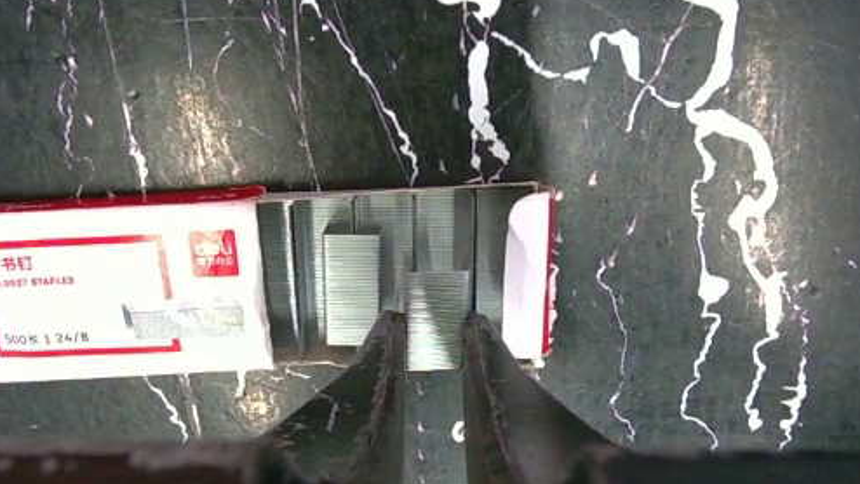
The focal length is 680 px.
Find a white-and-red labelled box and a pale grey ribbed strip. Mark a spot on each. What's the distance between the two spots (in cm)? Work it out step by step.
White-and-red labelled box: pixel (117, 284), depth ≈ 14.5 cm
Pale grey ribbed strip: pixel (349, 253), depth ≈ 14.9 cm
Offset in the image plane ≈ 4.9 cm
Depth offset = 14.9 - 14.5 = 0.4 cm
Total distance = √(offset in the image plane² + depth offset²) = √(4.9² + 0.4²) = 4.9 cm
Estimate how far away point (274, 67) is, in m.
0.144
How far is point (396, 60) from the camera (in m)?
0.144
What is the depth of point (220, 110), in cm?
14.6
